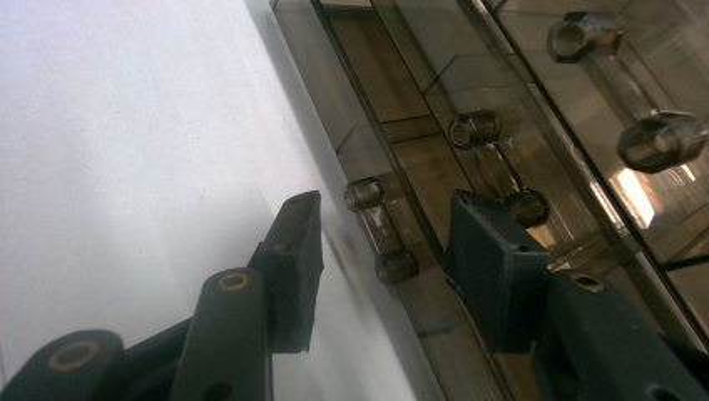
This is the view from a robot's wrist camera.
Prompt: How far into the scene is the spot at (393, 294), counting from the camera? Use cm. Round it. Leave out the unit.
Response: 13

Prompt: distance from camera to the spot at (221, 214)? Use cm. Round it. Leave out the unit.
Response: 12

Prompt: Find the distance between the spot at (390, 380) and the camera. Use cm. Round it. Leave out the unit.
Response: 12

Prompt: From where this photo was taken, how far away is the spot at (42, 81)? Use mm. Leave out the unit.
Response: 112

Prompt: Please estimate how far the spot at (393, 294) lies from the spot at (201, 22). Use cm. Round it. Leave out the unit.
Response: 13

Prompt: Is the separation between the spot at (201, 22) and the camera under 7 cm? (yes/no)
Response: no

